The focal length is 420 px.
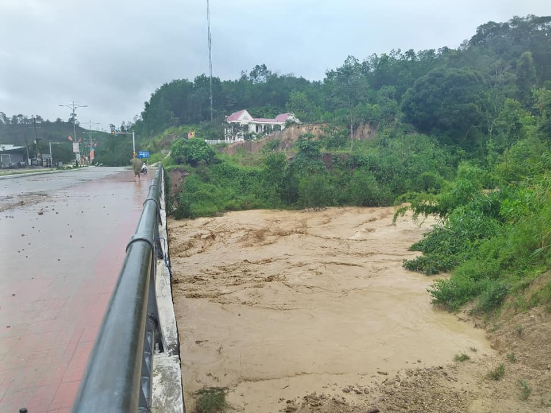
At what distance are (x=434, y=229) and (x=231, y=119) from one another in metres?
47.4

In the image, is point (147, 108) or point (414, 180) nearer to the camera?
point (414, 180)

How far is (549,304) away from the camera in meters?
5.96

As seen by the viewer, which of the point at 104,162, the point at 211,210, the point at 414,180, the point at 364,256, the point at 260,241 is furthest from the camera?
the point at 104,162

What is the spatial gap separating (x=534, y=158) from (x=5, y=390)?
46.5ft

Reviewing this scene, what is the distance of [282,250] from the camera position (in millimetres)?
13352

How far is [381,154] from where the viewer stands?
30.7 m

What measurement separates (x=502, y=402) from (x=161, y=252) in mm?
4054

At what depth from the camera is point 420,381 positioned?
17.0 ft

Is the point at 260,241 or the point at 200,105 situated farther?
the point at 200,105

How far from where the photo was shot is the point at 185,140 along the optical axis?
32.6 metres

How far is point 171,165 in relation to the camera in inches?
1154

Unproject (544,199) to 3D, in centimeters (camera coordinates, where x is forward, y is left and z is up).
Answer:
(802, -518, 14)

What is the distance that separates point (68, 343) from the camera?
267 cm

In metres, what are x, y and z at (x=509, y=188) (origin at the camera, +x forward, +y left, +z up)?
(11.39, -6.39, 0.49)

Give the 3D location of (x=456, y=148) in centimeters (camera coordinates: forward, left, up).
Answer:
(3322, -1439, 464)

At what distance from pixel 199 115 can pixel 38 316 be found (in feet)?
208

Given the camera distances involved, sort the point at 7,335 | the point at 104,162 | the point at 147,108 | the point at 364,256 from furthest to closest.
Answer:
the point at 147,108, the point at 104,162, the point at 364,256, the point at 7,335

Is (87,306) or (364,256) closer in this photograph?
(87,306)

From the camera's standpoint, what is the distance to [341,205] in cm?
2273

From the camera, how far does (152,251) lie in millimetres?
2115

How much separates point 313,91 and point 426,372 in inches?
2366

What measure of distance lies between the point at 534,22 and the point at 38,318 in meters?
63.2
